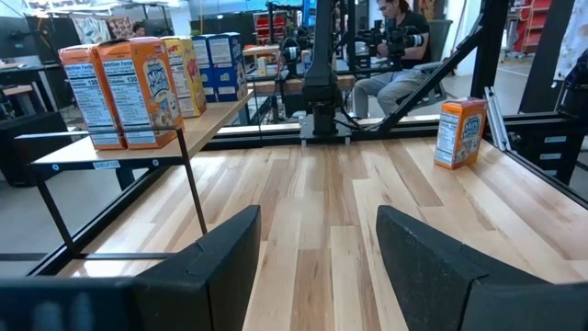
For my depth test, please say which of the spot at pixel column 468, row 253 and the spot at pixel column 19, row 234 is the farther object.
the spot at pixel column 19, row 234
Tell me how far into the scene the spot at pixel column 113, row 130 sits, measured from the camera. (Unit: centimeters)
roughly 34.9 cm
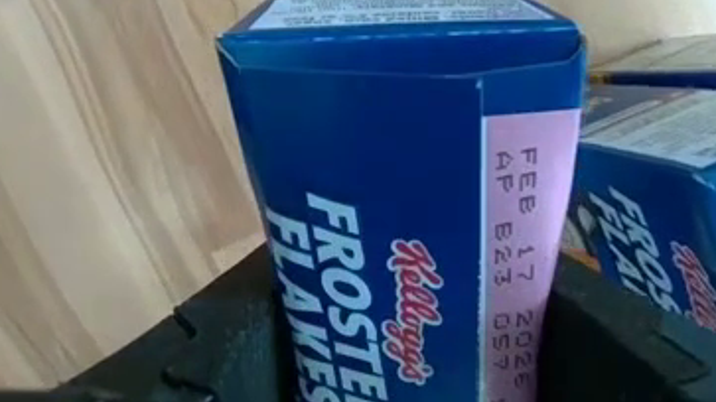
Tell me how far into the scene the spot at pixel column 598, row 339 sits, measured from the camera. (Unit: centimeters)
roughly 7.2 cm
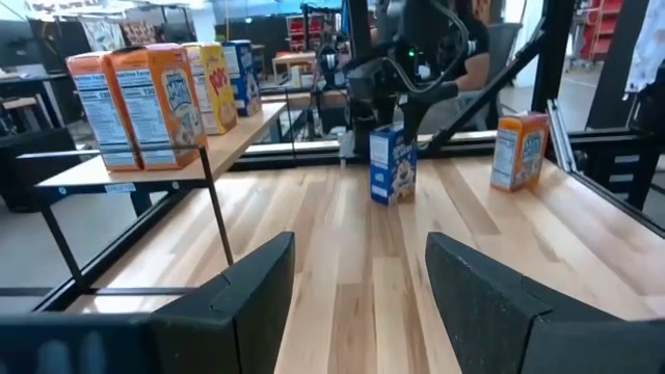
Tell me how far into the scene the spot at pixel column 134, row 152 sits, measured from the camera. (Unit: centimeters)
roughly 35.4 cm
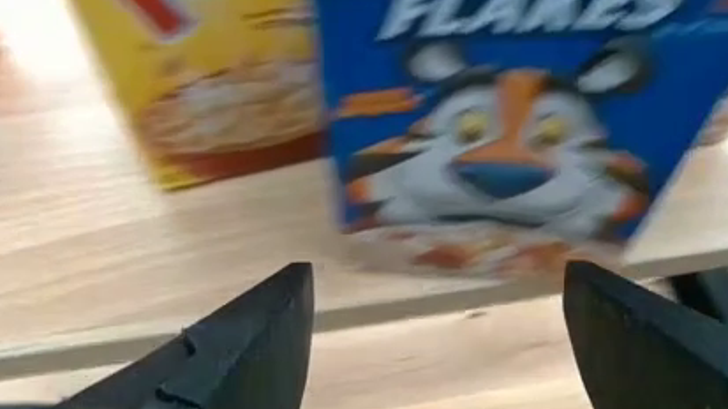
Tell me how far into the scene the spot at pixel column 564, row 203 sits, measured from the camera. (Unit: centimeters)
roughly 12.9 cm
